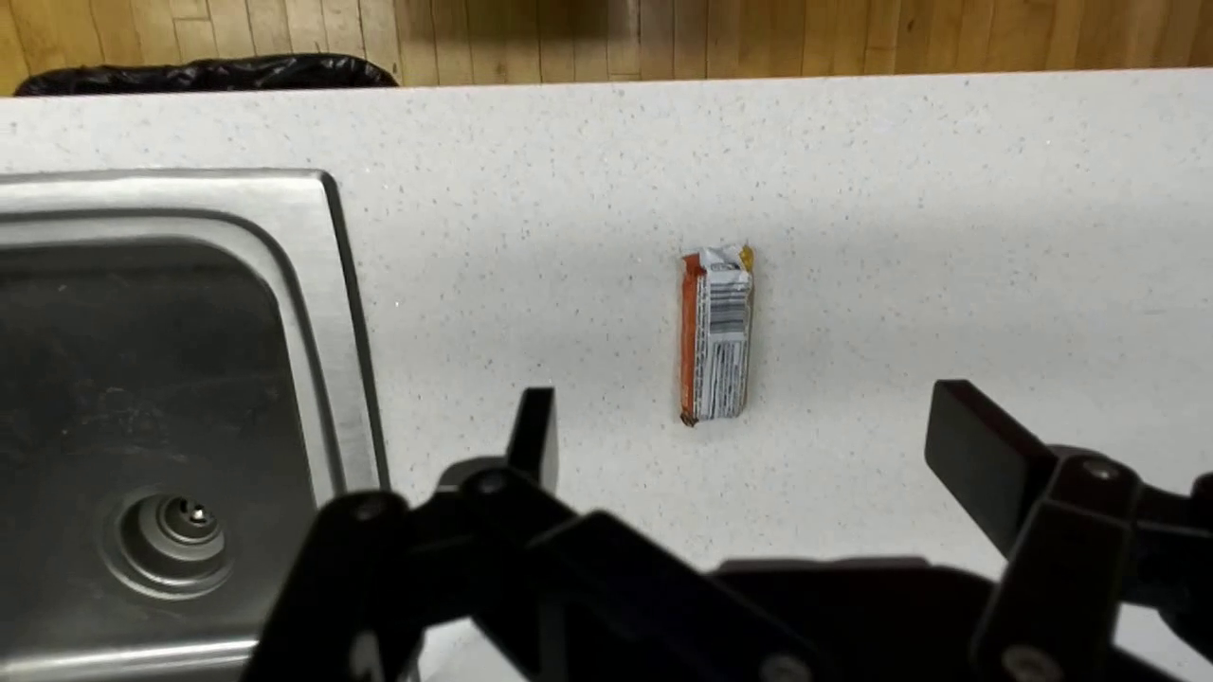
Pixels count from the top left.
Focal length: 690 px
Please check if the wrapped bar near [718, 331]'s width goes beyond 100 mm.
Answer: Nope
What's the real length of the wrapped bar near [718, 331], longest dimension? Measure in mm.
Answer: Roughly 109 mm
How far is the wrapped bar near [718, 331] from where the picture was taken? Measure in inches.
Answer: Roughly 16.9 in
